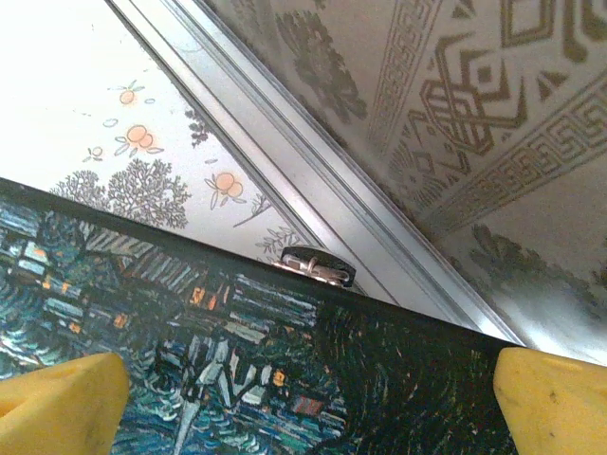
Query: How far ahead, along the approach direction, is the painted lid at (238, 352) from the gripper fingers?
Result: Something like 0.6 centimeters.
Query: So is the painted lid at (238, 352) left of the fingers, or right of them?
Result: For the painted lid at (238, 352), it's left.
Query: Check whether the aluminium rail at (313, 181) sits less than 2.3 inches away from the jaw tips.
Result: no
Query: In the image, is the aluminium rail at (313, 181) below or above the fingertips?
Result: In the image, the aluminium rail at (313, 181) is above the fingertips.
